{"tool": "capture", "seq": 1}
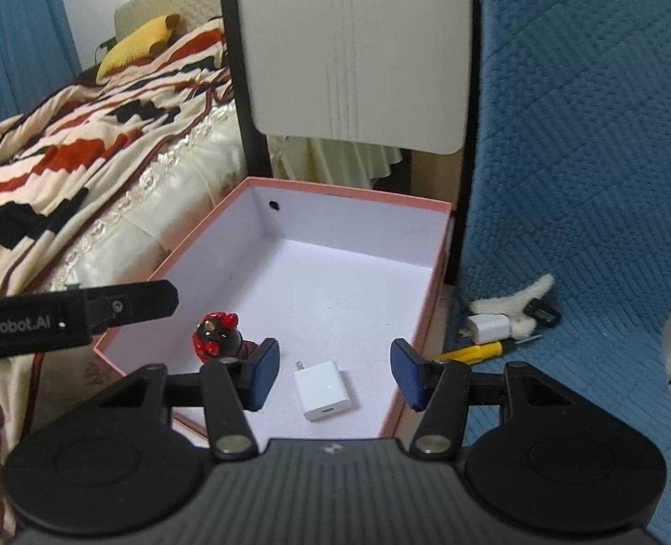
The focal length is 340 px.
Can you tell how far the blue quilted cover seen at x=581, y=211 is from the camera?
The depth is 300 mm.
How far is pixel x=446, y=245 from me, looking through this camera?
401 mm.
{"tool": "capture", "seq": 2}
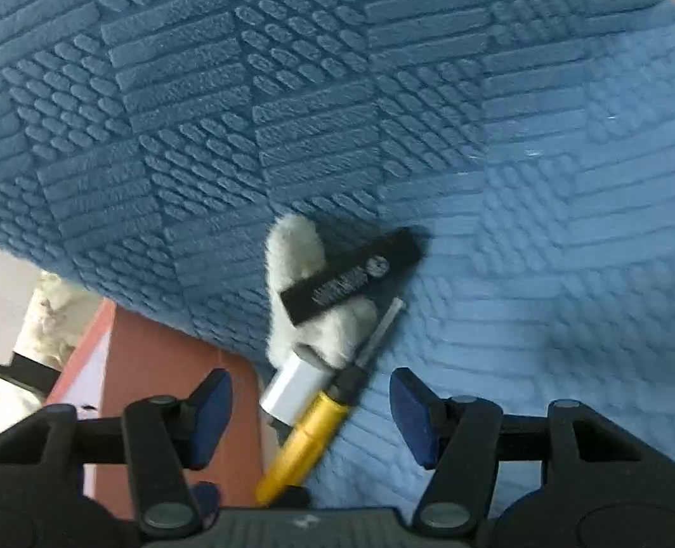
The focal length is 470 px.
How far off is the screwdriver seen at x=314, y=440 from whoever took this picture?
Around 284 mm.
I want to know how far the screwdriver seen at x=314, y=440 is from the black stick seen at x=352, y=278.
Close to 105 mm.
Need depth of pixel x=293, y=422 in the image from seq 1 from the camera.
359 mm.
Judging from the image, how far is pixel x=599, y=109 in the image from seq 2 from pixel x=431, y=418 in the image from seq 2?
I get 202 mm.
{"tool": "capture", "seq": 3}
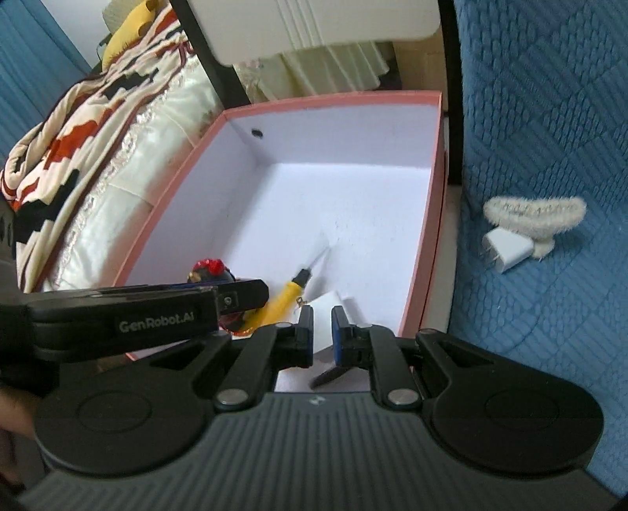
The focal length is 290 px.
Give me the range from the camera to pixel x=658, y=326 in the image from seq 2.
Estimated at 161 mm.
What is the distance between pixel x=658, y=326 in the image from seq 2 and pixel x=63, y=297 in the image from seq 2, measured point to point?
~711 mm
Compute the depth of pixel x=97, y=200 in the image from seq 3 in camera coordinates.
About 322 mm from the camera.
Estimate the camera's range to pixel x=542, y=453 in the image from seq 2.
Roughly 83 mm.
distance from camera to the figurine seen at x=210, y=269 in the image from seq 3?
Roughly 287 mm from the viewpoint.
